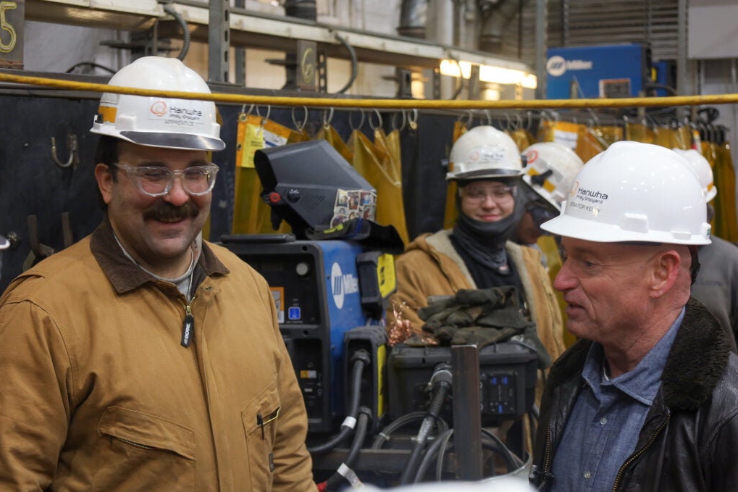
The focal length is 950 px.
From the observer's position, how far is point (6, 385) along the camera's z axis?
1.95m

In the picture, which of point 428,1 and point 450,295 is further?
point 428,1

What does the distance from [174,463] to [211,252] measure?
57cm

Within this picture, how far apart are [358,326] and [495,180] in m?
1.45

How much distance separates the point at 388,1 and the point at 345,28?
4.15 meters

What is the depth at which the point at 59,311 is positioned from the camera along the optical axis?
2.04 m

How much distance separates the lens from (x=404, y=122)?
16.5 ft

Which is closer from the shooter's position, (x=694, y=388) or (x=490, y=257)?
(x=694, y=388)

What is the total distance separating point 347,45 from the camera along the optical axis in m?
4.94

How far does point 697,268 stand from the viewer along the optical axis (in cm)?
221

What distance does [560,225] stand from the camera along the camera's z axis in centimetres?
224

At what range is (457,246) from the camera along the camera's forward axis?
4.28m

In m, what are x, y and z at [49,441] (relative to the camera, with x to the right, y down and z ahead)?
(-0.66, 0.41, 1.97)

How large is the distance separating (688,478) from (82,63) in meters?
3.24

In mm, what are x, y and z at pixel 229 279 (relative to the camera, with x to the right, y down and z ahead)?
(-361, 86, 2463)

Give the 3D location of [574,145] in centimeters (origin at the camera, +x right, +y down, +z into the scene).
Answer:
(137, -67, 631)

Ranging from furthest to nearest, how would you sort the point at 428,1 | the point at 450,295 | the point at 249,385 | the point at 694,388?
the point at 428,1 > the point at 450,295 > the point at 249,385 > the point at 694,388

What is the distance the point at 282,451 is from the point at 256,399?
258mm

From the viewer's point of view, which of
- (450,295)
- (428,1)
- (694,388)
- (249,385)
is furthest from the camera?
(428,1)

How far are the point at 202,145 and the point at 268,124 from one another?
1.75 metres

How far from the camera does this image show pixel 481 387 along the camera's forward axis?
10.2 ft

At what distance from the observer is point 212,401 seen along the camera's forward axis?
2162 millimetres

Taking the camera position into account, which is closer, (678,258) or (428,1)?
(678,258)
